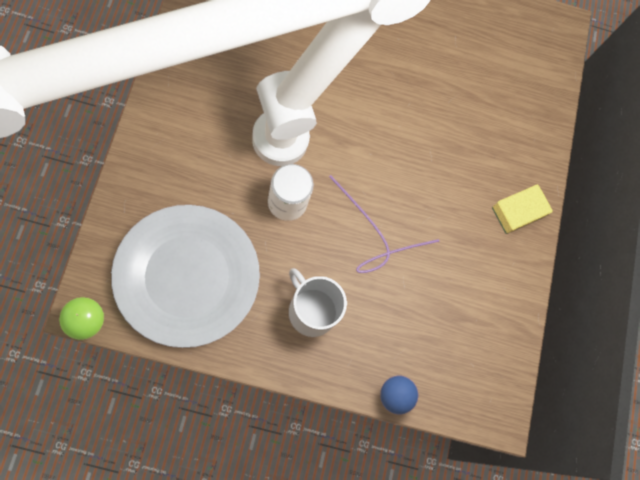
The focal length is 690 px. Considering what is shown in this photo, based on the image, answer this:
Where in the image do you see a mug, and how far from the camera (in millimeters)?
[315, 304], 1267 millimeters

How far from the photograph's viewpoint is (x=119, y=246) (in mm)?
1232

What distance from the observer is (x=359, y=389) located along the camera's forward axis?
1.240 m

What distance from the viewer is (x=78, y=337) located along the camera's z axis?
1.160 metres

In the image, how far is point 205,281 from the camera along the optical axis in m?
1.252

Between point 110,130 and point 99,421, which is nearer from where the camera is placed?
point 99,421

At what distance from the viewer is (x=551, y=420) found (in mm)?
1366

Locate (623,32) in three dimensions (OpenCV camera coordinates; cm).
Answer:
(67.1, -45.9, 153.0)

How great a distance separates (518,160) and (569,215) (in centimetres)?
24.0

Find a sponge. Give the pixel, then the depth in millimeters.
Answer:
(521,209), 1334 millimeters

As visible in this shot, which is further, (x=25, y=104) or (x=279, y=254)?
(x=279, y=254)

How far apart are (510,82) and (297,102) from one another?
54.6 cm

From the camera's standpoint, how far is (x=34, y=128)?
2024 millimetres

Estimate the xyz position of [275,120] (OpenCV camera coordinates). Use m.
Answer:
(-0.075, -0.201, 1.164)

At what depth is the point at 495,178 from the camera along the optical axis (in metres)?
1.386

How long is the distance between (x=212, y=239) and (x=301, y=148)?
0.788 feet

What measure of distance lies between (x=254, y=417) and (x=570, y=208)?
985 mm

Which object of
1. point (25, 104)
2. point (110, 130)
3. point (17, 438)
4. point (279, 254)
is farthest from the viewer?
point (110, 130)

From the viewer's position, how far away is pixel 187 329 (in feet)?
3.996
